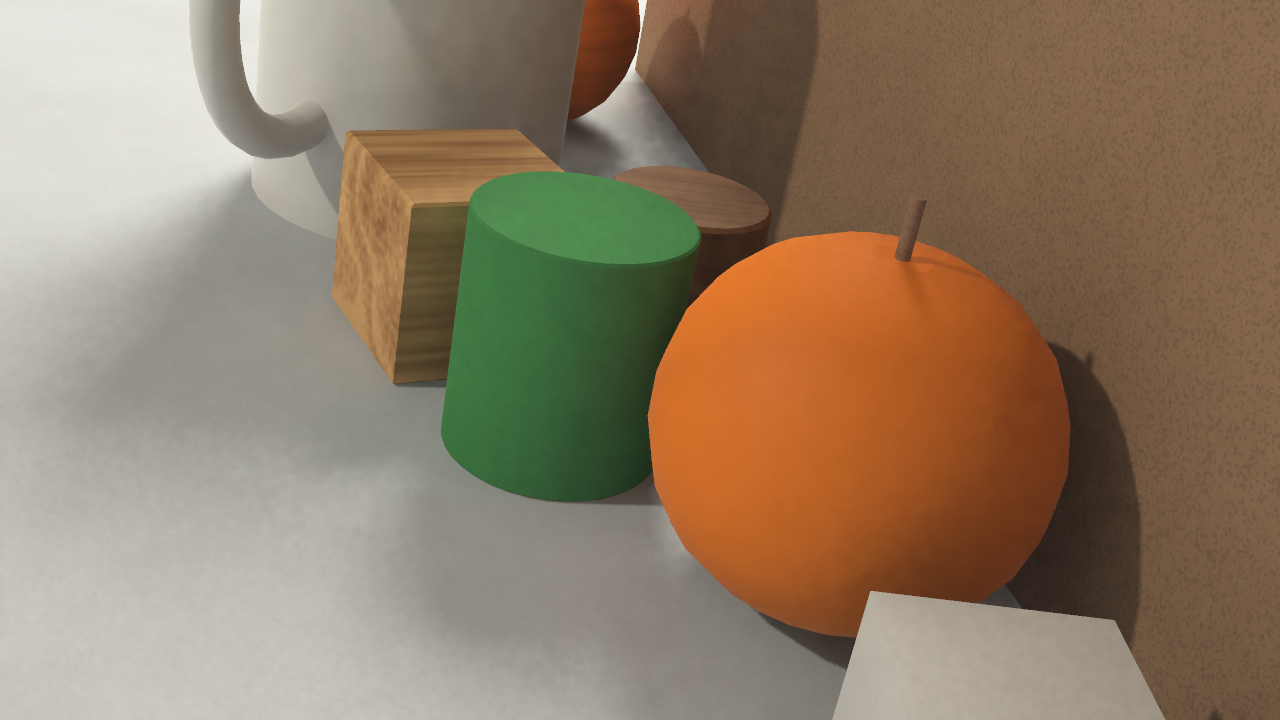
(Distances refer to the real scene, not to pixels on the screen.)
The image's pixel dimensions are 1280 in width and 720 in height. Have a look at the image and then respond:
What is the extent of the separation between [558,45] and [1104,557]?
177mm

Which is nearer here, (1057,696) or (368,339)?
(1057,696)

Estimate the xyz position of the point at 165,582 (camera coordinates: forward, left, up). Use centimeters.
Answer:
(22.8, 7.3, -3.4)

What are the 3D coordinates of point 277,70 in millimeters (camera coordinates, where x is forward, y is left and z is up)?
(343, 84, 67)

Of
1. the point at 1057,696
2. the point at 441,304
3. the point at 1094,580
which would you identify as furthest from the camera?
the point at 441,304

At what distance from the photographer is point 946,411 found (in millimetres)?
211

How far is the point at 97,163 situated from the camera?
1.198 feet

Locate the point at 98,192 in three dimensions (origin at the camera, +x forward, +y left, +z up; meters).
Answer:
(0.350, 0.128, 0.039)

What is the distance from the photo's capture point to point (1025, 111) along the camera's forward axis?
0.876 feet

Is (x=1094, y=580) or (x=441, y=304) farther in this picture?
(x=441, y=304)

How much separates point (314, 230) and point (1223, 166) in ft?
0.69

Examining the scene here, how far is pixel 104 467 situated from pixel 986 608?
148 mm

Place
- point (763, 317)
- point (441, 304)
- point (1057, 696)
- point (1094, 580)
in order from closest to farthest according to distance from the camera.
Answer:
point (1057, 696), point (763, 317), point (1094, 580), point (441, 304)

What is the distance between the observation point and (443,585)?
24.0cm

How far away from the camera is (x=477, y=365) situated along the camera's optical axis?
261mm

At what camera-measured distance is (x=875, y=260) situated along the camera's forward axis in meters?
0.23

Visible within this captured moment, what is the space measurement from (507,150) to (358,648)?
0.12 m

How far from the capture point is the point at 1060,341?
0.831ft

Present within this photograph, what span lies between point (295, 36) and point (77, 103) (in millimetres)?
97

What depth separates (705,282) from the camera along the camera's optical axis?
31.0 centimetres

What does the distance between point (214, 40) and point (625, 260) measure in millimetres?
109

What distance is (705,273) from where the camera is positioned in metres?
0.31

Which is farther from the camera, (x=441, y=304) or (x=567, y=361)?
(x=441, y=304)
